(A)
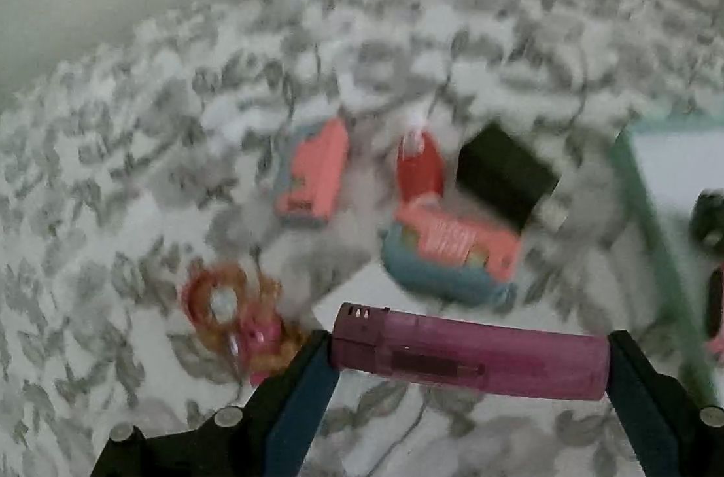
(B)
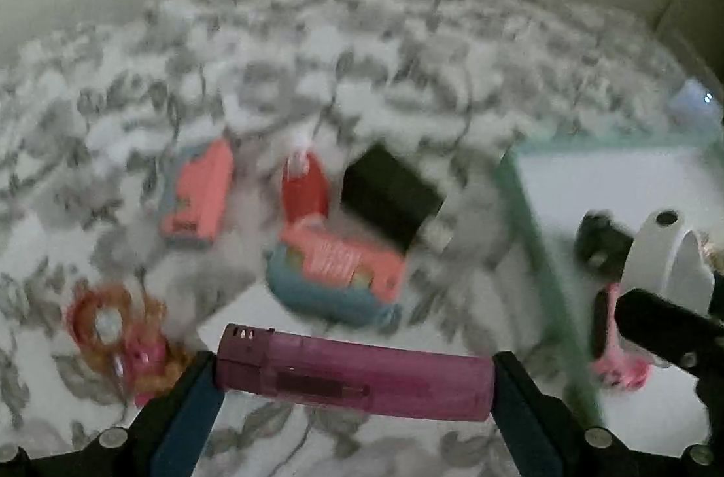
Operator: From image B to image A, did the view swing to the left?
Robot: Yes
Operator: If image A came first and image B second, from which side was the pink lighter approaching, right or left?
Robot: Right
